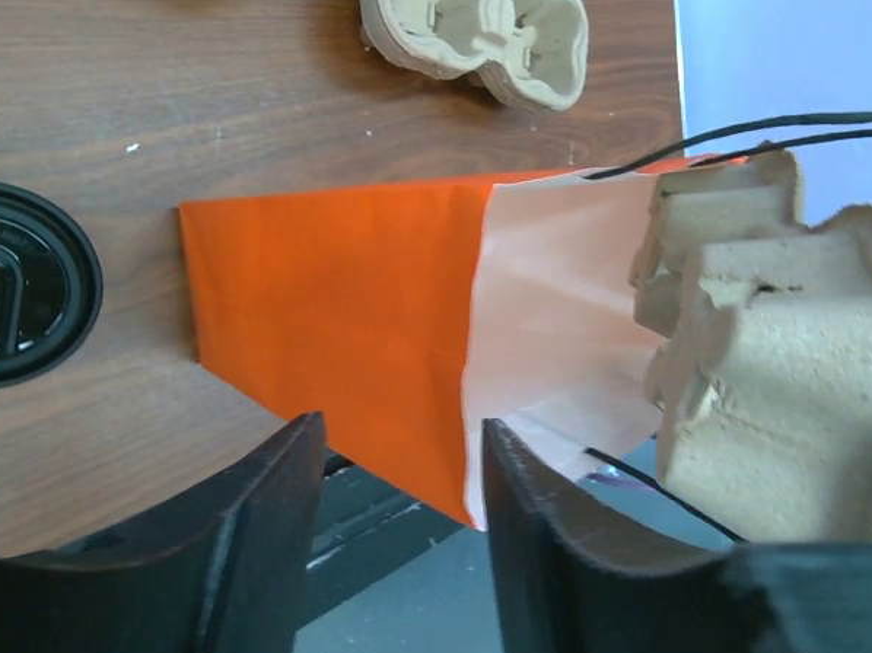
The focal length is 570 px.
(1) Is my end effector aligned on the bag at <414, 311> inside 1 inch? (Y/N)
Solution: Y
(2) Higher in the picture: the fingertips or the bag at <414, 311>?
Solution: the bag at <414, 311>
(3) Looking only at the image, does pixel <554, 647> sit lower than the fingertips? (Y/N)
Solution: Y
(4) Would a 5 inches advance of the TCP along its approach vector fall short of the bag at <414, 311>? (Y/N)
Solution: N
